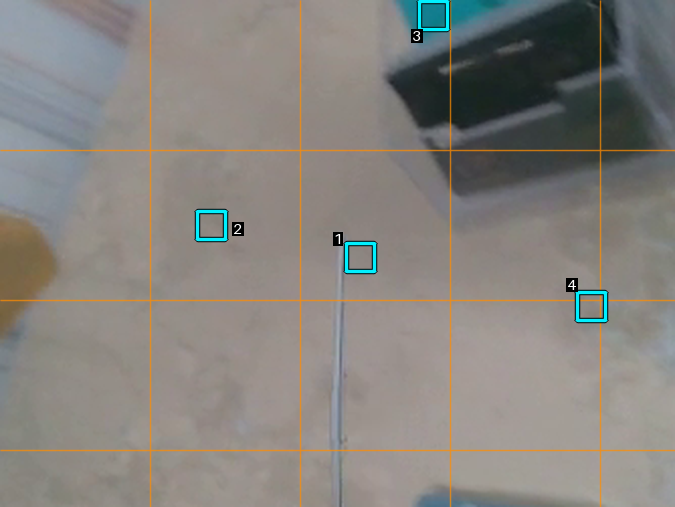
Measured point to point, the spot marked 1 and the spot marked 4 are 126 millimeters apart.
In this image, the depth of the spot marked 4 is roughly 275 millimeters.
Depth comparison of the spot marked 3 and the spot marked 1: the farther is the spot marked 1.
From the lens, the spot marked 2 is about 486 millimeters away.
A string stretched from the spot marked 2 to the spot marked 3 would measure 223 millimeters.
